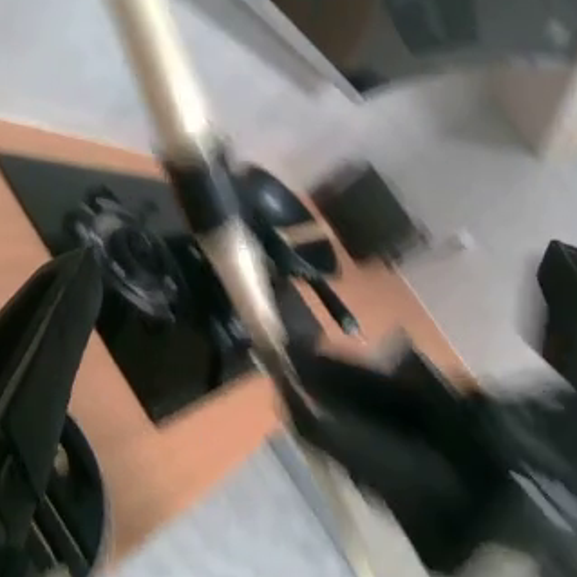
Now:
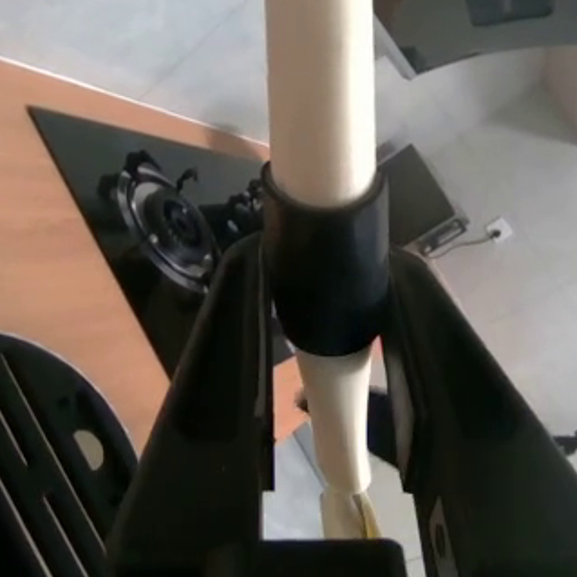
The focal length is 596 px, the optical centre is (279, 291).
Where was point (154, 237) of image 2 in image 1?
[118, 268]
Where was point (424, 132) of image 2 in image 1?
[382, 153]
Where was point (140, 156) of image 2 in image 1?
[100, 191]
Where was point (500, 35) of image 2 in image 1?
[435, 60]
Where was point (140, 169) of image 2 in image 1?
[101, 204]
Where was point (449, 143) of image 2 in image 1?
[407, 160]
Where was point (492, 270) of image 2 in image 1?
[457, 279]
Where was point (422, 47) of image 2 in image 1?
[365, 74]
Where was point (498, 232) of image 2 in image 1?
[463, 245]
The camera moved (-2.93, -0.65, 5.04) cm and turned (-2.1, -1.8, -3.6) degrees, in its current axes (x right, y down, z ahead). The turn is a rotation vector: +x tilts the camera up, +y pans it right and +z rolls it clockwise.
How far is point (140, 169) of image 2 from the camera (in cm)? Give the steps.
Match in image 1: (101, 204)
Lens distortion: small
With the camera's turn undone = (101, 204) rotated by (2.1, 1.8, 3.6) degrees = (127, 172)
Parallax in x = 127 - 140 = -13 px
Pixels from centre = 127 - 279 = -152 px
Depth = (focal length * move right - pixels from centre * move ahead) / parallax = (596 * (-2.93) - (-152) * 5.04) / (-13) = (-1746.28 - (-766.08)) / (-13) = -980.2 / (-13) = 75.4 cm
